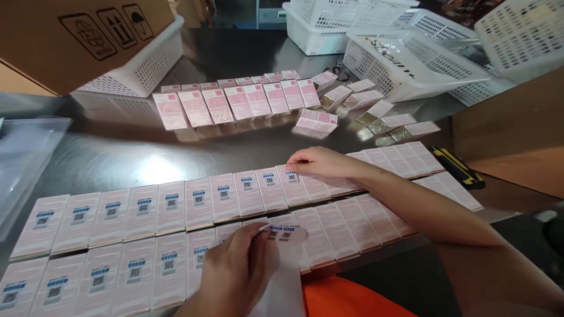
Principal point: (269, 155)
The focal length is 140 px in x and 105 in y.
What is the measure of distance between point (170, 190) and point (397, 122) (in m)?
0.573

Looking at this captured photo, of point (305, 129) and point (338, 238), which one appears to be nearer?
point (338, 238)

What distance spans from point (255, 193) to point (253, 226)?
3.10 inches

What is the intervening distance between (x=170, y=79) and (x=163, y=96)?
26.3 cm

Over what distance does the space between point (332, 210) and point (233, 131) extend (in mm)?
345

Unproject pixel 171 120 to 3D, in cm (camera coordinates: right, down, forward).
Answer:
(-22.2, -10.5, 31.6)

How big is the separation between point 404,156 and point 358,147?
0.492 ft

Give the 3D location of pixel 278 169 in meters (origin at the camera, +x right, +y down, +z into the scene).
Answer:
(0.020, 0.036, 0.281)

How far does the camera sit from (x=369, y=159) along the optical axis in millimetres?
312

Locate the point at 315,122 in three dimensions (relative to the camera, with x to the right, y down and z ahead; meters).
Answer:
(0.124, -0.115, 0.365)

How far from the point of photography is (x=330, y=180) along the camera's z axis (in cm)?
27.2

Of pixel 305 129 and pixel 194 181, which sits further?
pixel 305 129

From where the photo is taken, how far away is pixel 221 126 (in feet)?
1.261

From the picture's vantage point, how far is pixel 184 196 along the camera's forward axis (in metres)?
0.241

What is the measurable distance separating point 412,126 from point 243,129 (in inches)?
18.25

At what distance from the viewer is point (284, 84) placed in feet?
1.209

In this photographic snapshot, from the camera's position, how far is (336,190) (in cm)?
26.9

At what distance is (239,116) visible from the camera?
350 millimetres

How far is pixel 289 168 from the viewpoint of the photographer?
258mm

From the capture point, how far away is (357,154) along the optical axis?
316 millimetres
